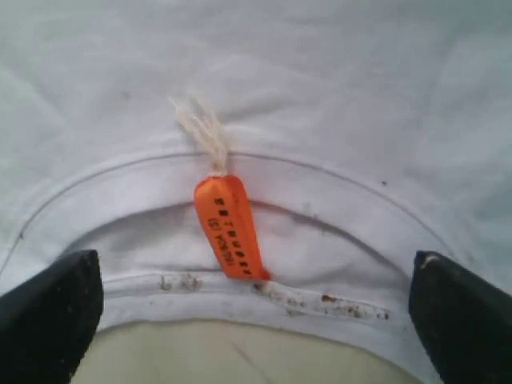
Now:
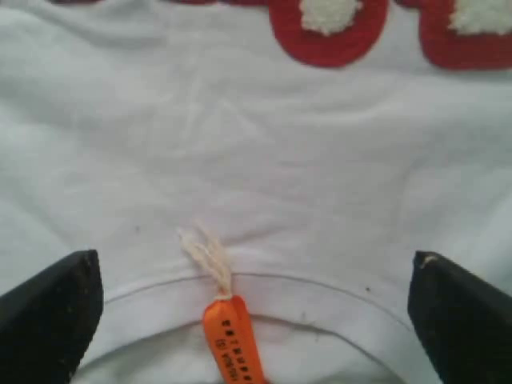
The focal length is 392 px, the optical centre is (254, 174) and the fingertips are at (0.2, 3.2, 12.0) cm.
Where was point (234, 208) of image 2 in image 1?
[234, 76]
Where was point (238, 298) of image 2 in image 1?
[235, 178]
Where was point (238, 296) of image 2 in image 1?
[236, 177]
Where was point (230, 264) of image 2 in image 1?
[227, 141]
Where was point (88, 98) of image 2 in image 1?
out of view
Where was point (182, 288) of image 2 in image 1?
[175, 164]
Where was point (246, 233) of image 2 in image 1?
[247, 107]
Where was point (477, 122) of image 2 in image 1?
out of view
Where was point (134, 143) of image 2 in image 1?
out of view
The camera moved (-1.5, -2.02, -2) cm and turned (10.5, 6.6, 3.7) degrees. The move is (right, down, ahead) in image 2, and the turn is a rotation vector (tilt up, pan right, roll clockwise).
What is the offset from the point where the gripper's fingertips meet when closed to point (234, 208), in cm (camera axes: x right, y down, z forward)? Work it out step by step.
In image 1: (234, 76)
Lens distortion: small
With the camera's turn undone = (234, 76) rotated by (-10.5, -6.6, -3.7) degrees = (185, 152)
Disparity in y = 152 - 208 = -56 px
Pixels from centre = 152 - 174 = -22 px
Depth = (focal length × move down - pixels from centre × move ahead) / disparity = (392 × (-2.02) - (-22) × (-2)) / (-56) = (-791.84 - 44) / (-56) = -835.84 / (-56) = 14.9 cm
Right of the camera = (x - centre x) × depth / focal length = (234 - 254) × 14.9 / 392 = -0.8 cm
Down from the camera = (y - centre y) × depth / focal length = (208 - 174) × 14.9 / 392 = 1.3 cm
Offset = (right, down, depth) - fingertips = (-0.8, 1.3, 14.9) - (0.2, 3.2, 12.0) = (-1.0, -1.9, 2.9) cm
Between the fingers? no
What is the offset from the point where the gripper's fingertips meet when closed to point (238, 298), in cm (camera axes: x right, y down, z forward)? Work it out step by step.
In image 1: (235, 178)
Lens distortion: small
With the camera's turn undone = (235, 178) rotated by (-10.5, -6.6, -3.7) degrees = (191, 254)
Disparity in x = 191 - 238 = -47 px
Pixels from centre = 191 - 254 = -63 px
Depth = (focal length × move right - pixels from centre × move ahead) / disparity = (392 × (-1.5) - (-63) × (-2)) / (-47) = (-588 - 126) / (-47) = -714 / (-47) = 15.2 cm
Right of the camera = (x - centre x) × depth / focal length = (238 - 254) × 15.2 / 392 = -0.6 cm
Down from the camera = (y - centre y) × depth / focal length = (298 - 174) × 15.2 / 392 = 4.8 cm
Offset = (right, down, depth) - fingertips = (-0.6, 4.8, 15.2) - (0.2, 3.2, 12.0) = (-0.8, 1.6, 3.2) cm
Between the fingers? no
